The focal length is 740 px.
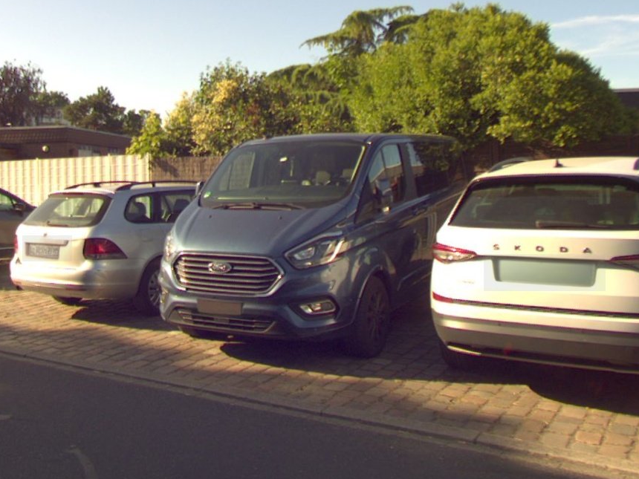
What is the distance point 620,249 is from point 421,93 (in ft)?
26.2

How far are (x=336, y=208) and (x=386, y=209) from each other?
60cm

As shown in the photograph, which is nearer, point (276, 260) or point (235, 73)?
point (276, 260)

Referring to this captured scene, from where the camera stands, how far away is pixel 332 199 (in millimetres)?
6321

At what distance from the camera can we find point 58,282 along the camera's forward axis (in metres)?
7.67

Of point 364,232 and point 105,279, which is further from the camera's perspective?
point 105,279

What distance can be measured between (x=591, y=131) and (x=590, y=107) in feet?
1.09

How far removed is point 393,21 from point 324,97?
4.03 metres

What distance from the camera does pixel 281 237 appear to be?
6.03 meters

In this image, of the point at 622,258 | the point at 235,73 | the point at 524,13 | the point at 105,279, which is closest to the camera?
the point at 622,258

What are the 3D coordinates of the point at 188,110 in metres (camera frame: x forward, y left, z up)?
(15.99, 2.87, 2.75)

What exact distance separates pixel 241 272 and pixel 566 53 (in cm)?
800

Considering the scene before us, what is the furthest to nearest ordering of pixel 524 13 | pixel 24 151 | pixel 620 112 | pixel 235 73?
1. pixel 24 151
2. pixel 235 73
3. pixel 524 13
4. pixel 620 112

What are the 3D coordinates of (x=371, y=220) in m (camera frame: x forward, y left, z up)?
(6.69, -0.43, 0.17)

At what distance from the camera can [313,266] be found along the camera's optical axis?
6.04 m

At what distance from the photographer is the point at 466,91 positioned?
1239 centimetres

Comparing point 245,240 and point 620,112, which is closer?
point 245,240

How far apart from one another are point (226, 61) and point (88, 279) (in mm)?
9380

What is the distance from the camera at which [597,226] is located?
5.03 metres

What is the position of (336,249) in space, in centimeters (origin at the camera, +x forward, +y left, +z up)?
(620, -12, -8)

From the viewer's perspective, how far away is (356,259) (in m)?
6.21

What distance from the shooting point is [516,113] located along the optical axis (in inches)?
460

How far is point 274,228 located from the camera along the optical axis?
6070 mm
